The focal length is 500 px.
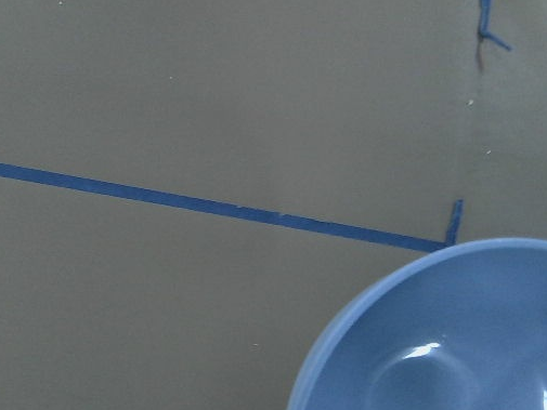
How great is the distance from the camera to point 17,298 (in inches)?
14.02

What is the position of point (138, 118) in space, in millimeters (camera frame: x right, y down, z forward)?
(-103, -66, 379)

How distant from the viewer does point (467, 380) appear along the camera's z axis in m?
0.22

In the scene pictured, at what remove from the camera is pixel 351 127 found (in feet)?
1.30

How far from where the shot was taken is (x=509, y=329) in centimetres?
21.0

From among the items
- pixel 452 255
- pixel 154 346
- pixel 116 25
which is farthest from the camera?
pixel 116 25

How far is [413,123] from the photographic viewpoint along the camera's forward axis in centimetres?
40.1

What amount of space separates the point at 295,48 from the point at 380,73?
0.07 m

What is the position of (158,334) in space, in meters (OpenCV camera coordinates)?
(-0.084, 0.095, 0.362)

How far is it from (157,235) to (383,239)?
0.563ft

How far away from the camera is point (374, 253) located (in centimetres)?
38.6

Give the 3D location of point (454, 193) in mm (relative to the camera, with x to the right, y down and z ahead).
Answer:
(140, -9, 398)

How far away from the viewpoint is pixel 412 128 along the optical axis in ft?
1.31

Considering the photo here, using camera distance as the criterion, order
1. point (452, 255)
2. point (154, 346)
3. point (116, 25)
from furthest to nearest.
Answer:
point (116, 25), point (154, 346), point (452, 255)

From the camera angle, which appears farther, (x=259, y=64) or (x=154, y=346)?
(x=259, y=64)

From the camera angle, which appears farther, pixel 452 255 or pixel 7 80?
pixel 7 80

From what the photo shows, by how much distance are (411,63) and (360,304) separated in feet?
0.90

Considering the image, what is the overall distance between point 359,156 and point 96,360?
0.25 m

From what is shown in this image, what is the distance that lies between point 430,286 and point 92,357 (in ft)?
0.85

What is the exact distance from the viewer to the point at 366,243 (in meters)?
0.39

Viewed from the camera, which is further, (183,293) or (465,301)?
(183,293)

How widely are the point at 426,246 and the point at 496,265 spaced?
0.642 feet

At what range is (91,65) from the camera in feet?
1.25
